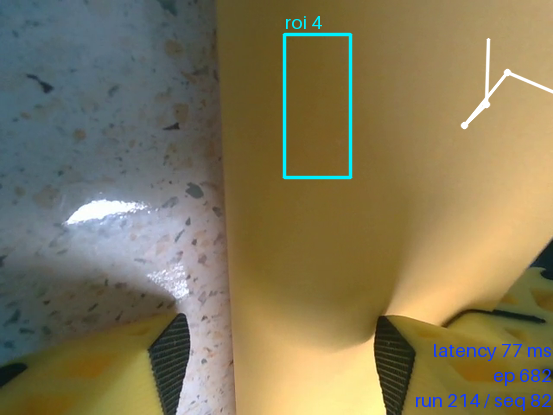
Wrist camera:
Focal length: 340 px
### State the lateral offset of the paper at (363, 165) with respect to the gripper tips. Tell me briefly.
Looks like 17 mm to the right.

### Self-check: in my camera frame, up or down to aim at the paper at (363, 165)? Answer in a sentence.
Shift up, then it points at the paper at (363, 165).

